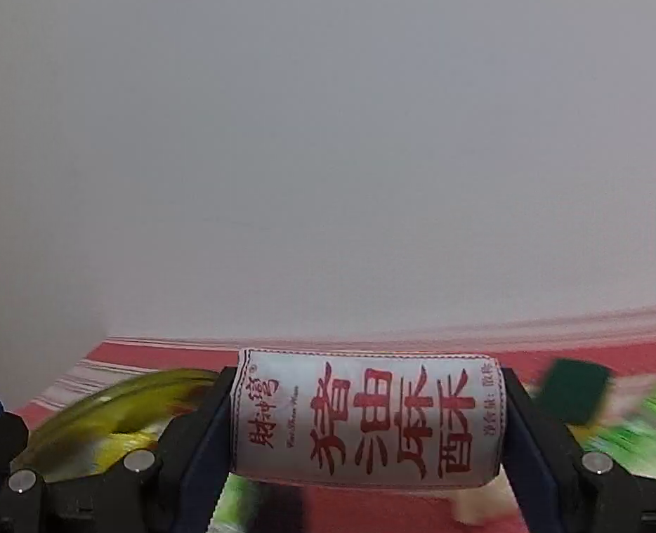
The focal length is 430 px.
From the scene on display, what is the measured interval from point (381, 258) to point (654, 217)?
0.272 meters

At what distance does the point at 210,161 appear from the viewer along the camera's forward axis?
465 mm

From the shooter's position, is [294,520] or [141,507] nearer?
[141,507]

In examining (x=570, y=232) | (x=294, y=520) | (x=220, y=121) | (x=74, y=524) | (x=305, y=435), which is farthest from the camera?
(x=220, y=121)

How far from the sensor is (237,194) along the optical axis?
0.469 m

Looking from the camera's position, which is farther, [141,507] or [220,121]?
[220,121]

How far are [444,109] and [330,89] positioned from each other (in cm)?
10.7

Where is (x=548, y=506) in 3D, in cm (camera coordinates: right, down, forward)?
(4.0, 4.6, 6.6)

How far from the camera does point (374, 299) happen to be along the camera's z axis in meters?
0.459

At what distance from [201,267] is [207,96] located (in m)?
0.207

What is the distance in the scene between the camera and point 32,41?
496 mm

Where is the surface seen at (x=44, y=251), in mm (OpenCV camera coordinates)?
(-511, -26, 670)

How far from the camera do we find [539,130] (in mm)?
331

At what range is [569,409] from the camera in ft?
0.752

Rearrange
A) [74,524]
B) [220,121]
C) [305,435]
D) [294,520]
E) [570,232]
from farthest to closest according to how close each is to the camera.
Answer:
[220,121] > [570,232] > [294,520] > [305,435] > [74,524]

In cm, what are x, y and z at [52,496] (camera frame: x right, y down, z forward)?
(-5.8, 4.7, 6.8)

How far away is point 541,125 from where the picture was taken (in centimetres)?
32.9

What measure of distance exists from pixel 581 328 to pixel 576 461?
1.097ft

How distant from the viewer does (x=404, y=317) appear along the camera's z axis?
1.485 feet

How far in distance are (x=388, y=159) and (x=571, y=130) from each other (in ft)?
0.552

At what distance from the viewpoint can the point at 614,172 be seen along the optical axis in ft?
1.048

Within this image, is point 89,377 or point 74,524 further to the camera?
point 89,377

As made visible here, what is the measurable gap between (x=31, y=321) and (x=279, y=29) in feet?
2.658
